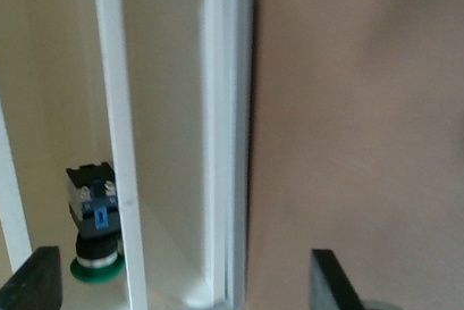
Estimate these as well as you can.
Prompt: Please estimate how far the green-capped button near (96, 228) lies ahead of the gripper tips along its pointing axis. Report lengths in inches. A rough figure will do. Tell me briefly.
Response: Close to 5 inches.

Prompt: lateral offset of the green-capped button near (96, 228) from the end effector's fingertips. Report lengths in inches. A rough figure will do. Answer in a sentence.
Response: My estimate is 3 inches left.

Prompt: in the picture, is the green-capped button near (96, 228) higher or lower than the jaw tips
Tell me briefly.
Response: In the picture, the green-capped button near (96, 228) appears higher than the jaw tips.

